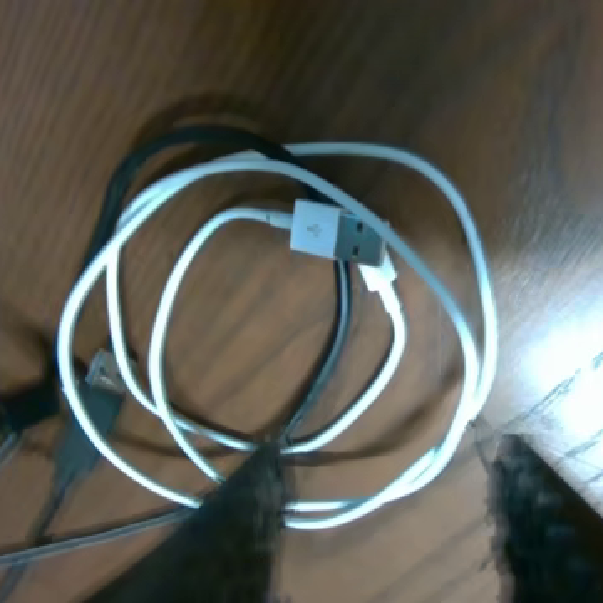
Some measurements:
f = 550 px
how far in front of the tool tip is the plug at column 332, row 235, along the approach 6.3 cm.
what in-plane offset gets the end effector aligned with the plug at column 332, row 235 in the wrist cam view Left by 1.3 cm, up by 2.8 cm.
